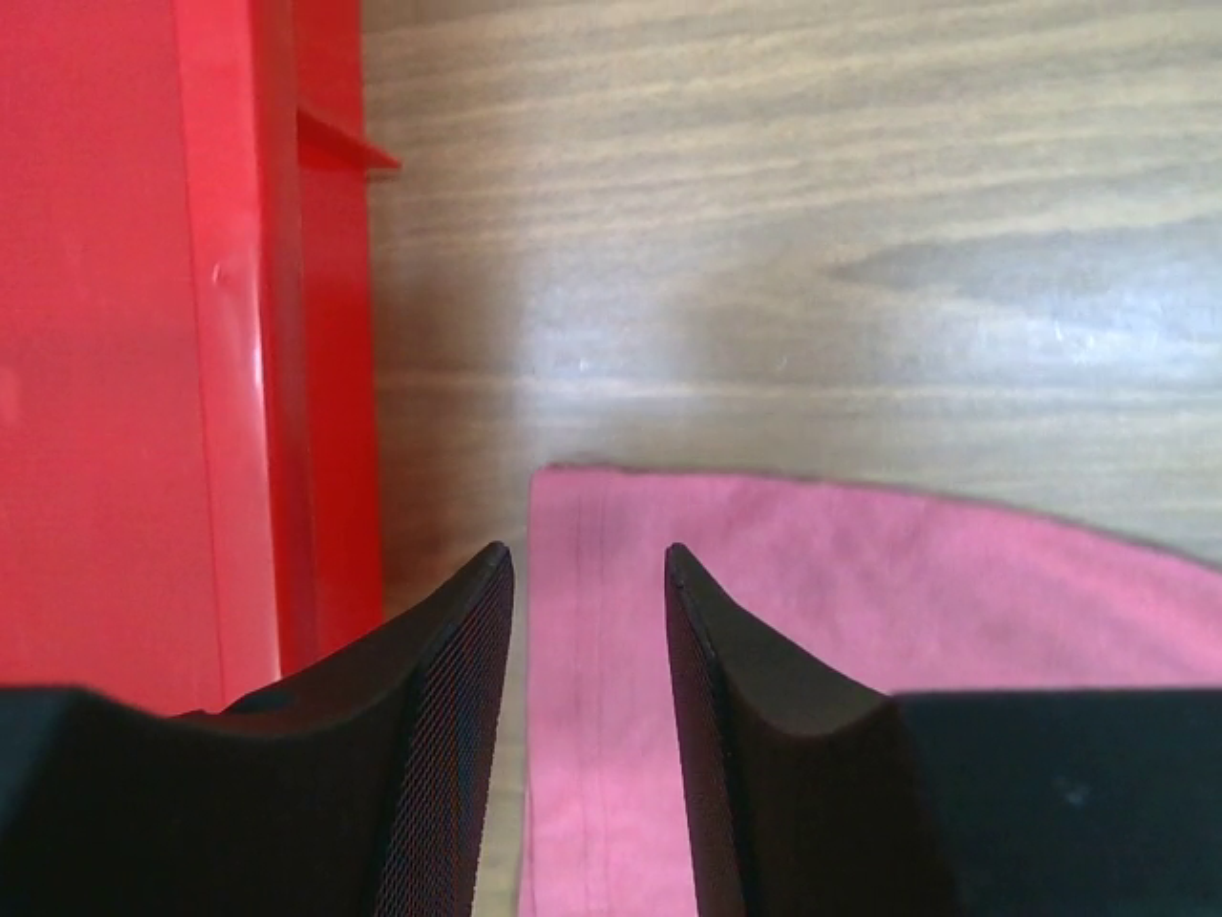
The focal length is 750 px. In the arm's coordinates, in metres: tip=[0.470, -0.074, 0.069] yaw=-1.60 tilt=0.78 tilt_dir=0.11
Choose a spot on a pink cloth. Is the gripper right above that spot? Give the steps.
Pink cloth: pixel (909, 591)
Spot straight below the gripper: (617, 518)
Error right in the image ~ 0.075 m
Error up in the image ~ -0.017 m
Image right, in the arm's axes = (cos(yaw), sin(yaw)) = (cos(-1.60), sin(-1.60)) = (-0.029, -1.000)
Image up, in the arm's axes = (-sin(yaw), cos(yaw)) = (1.000, -0.029)
Move = error right * image right + error up * image up = 0.075 * (-0.029, -1.000) + (-0.017) * (1.000, -0.029) = (-0.019, -0.075) m
Target = tip + move = (0.470, -0.074) + (-0.019, -0.075) = (0.451, -0.149) m
Distance to move = sqrt((-0.019)**2 + (-0.075)**2) = 0.077 m
Lined up (within 0.02 m)? 0.077 >= 0.02, so no
